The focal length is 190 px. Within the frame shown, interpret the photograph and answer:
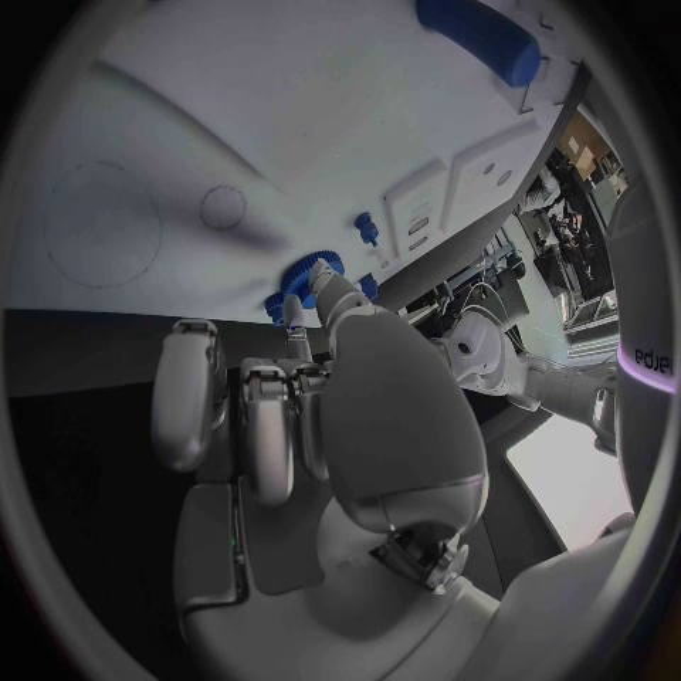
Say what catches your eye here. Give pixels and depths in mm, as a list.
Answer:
- gear [300, 280]: 150 mm

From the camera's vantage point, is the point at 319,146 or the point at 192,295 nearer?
the point at 319,146

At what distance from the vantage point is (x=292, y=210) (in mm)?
100

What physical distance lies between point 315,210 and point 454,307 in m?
1.746

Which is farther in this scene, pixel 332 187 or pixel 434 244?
pixel 434 244

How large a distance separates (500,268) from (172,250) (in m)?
1.905

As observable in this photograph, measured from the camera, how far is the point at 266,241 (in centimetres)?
11.0

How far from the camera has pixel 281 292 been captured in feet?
0.559

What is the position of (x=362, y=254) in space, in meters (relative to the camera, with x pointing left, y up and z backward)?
(-0.027, 0.070, -0.187)

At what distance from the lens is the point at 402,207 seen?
0.425 feet

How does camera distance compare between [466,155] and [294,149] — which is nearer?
[294,149]

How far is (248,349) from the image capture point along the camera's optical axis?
269mm

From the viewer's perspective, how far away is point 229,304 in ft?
0.472

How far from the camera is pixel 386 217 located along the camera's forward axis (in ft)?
0.479

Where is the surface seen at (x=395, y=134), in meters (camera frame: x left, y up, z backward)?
(-0.032, 0.089, -0.077)

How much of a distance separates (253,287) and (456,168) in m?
0.183

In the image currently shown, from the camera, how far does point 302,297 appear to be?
6.42 inches

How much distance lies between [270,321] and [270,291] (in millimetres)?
59
